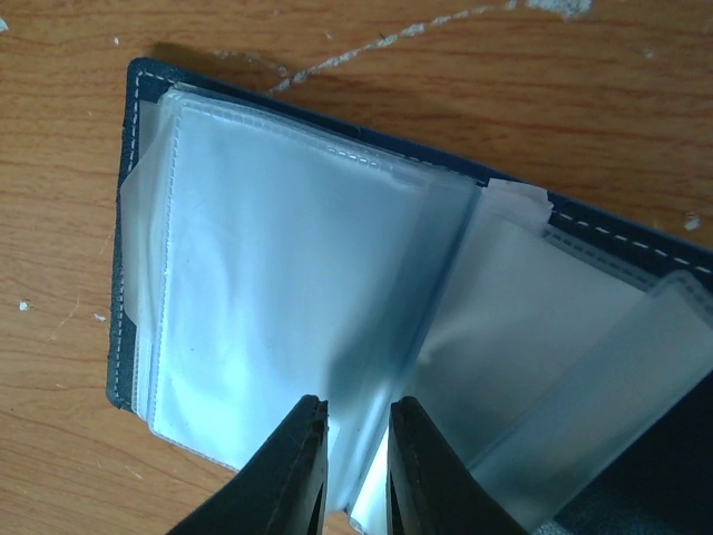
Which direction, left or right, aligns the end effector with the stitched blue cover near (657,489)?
right
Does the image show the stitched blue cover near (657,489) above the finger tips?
no
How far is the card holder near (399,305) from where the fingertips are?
0.029 m
